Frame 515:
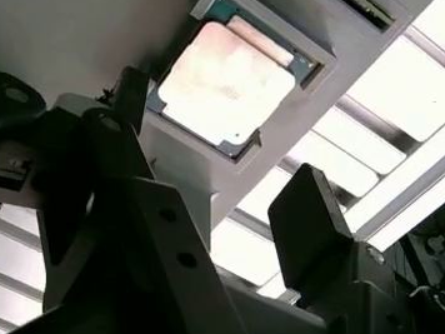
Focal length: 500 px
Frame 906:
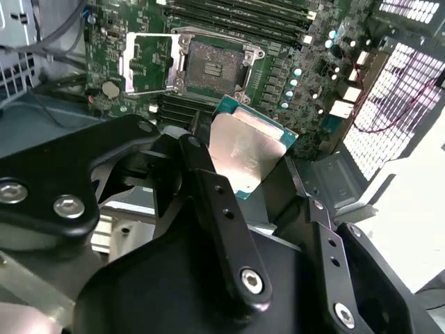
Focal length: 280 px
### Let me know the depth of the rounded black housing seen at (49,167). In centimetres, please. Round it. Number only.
7

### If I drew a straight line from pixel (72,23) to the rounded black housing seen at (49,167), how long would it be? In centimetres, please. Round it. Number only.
25

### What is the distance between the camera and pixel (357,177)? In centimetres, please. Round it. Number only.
27

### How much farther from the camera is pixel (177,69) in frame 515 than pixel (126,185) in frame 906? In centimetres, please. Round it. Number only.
9

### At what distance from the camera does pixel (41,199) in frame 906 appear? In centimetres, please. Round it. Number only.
6

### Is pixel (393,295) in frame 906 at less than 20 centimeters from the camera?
Yes

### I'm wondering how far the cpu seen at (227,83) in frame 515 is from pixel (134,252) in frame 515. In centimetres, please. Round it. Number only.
12

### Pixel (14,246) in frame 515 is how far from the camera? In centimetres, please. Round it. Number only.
27

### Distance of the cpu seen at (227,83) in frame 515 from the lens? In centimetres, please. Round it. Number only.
19

